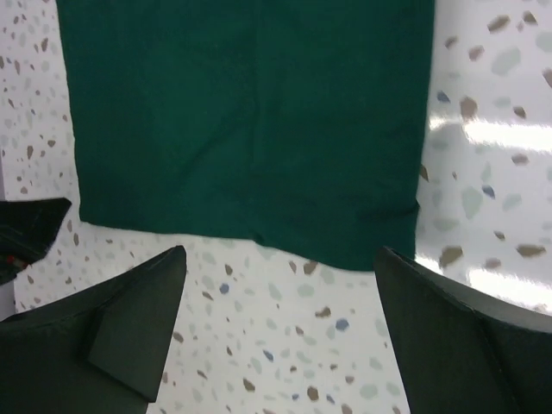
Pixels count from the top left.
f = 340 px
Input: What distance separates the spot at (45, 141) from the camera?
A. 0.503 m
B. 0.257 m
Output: A
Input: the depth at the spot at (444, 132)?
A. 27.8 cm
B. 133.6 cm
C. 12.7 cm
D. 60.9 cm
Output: A
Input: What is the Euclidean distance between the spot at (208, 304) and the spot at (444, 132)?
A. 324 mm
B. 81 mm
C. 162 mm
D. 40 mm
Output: A
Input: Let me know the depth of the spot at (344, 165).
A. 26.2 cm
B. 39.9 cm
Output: A
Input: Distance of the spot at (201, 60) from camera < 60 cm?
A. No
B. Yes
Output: B
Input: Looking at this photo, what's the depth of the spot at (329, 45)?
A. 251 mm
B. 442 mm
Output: A
